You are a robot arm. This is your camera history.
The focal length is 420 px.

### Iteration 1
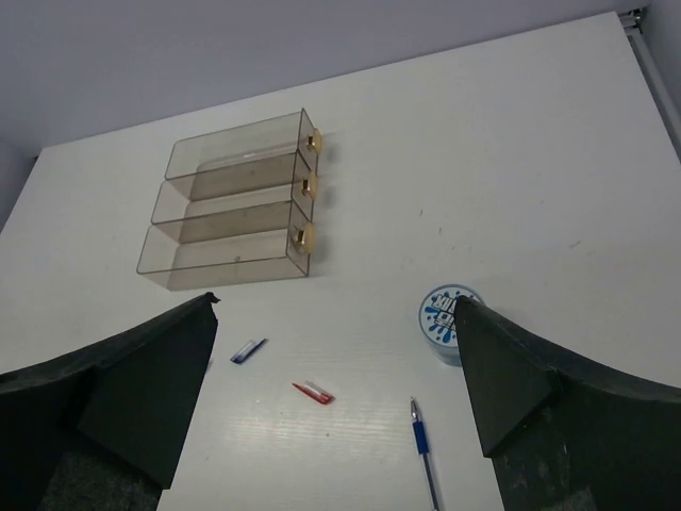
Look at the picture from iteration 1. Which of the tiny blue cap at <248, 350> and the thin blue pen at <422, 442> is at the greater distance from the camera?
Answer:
The tiny blue cap.
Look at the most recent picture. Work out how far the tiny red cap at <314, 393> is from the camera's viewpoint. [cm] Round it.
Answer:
47 centimetres.

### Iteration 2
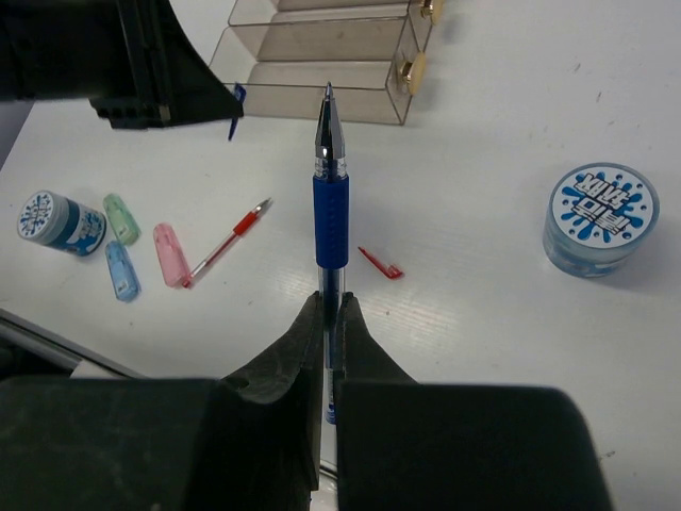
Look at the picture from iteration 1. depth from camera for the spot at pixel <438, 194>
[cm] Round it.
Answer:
54 centimetres.
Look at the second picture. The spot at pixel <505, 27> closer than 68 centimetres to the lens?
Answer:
Yep.
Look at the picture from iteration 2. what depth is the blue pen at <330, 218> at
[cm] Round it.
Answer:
12 centimetres.
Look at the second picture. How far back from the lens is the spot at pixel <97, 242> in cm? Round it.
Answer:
53 centimetres.
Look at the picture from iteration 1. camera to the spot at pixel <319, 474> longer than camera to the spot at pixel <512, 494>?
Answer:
Yep.
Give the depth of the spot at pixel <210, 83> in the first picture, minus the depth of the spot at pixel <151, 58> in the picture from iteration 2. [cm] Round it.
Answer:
47 centimetres.
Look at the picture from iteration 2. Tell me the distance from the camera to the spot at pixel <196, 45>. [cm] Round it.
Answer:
59 centimetres.
